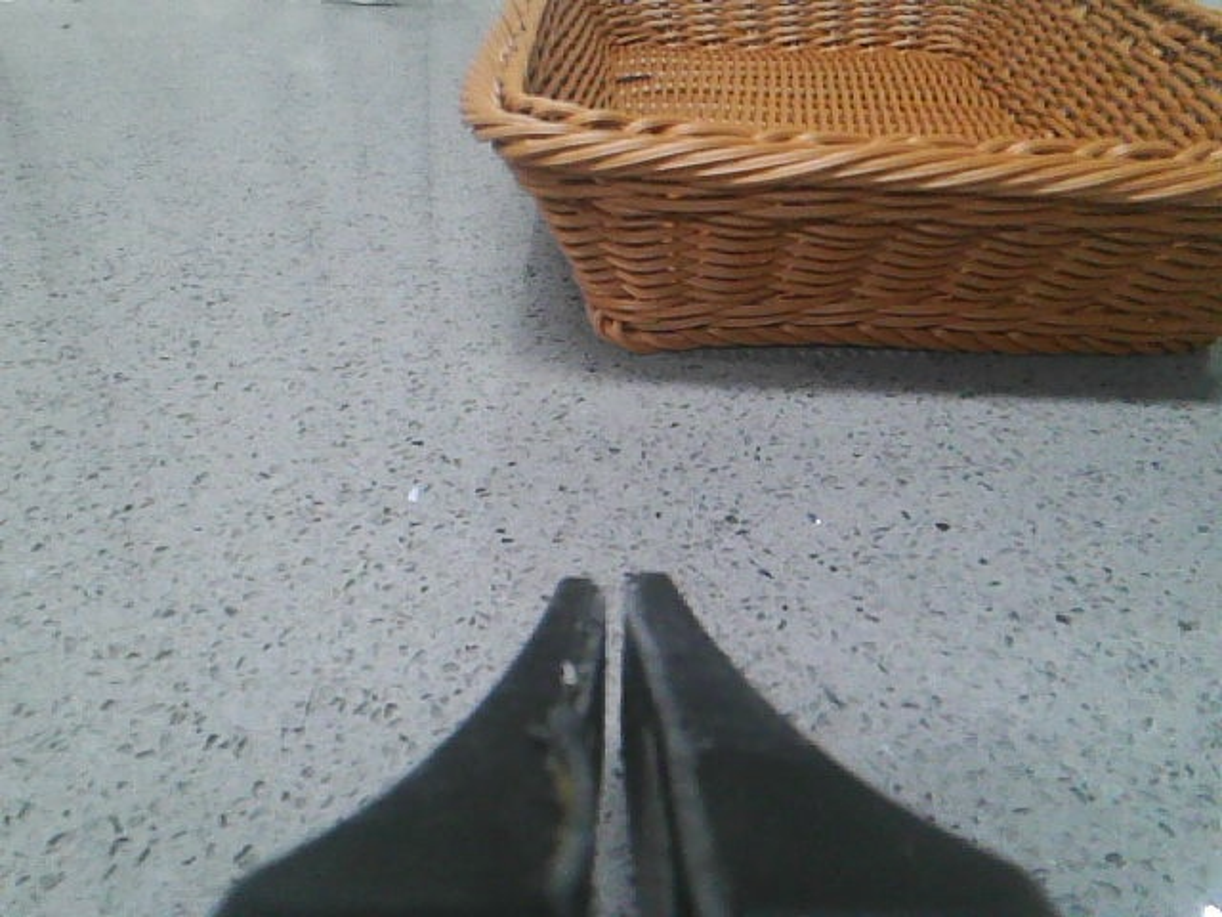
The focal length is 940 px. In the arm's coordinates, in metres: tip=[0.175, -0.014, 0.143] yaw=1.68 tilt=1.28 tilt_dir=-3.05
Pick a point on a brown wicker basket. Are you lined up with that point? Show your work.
Brown wicker basket: at (888, 172)
Spot straight below the gripper: (589, 855)
Error right in the image ≈ 0.056 m
Error up in the image ≈ 0.113 m
Image right, in the arm's axes = (cos(yaw), sin(yaw)) = (cos(1.68), sin(1.68)) = (-0.109, 0.994)
Image up, in the arm's axes = (-sin(yaw), cos(yaw)) = (-0.994, -0.109)
Move = error right × image right + error up × image up = 0.056 × (-0.109, 0.994) + 0.113 × (-0.994, -0.109) = (-0.118, 0.043) m
Target = tip + move = (0.175, -0.014) + (-0.118, 0.043) = (0.057, 0.029) m
Distance to move = √((-0.118)² + 0.043²) = 0.126 m
Lined up (within 0.02 m)? 0.126 ≥ 0.02, so no
